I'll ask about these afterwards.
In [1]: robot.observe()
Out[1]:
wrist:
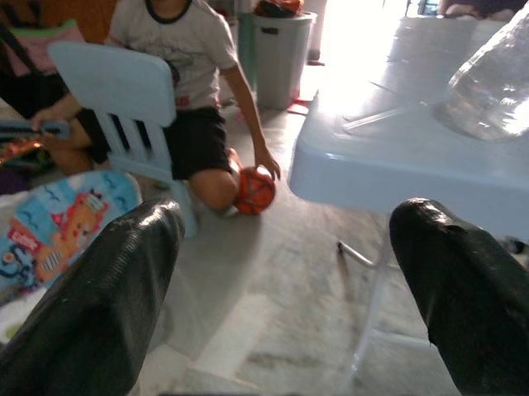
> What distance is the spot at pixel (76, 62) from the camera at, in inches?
34.2 in.
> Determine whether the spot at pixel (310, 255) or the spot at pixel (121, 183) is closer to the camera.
The spot at pixel (121, 183).
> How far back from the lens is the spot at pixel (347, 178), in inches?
8.5 in.
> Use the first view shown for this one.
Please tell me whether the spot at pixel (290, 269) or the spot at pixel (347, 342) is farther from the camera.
The spot at pixel (290, 269).
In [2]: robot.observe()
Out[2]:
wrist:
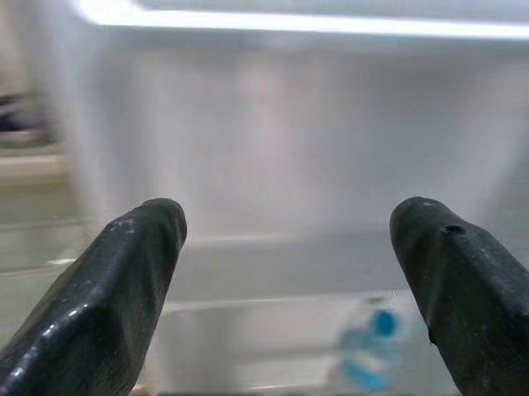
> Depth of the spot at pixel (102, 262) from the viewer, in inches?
2.5 in.
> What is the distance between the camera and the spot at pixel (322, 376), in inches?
17.8 in.
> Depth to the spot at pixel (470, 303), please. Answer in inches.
2.6 in.
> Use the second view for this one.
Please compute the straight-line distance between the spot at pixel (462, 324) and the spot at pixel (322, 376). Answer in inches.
17.4 in.
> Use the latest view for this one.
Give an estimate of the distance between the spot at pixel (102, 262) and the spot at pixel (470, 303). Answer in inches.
2.8 in.
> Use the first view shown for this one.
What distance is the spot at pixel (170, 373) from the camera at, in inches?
32.8 in.
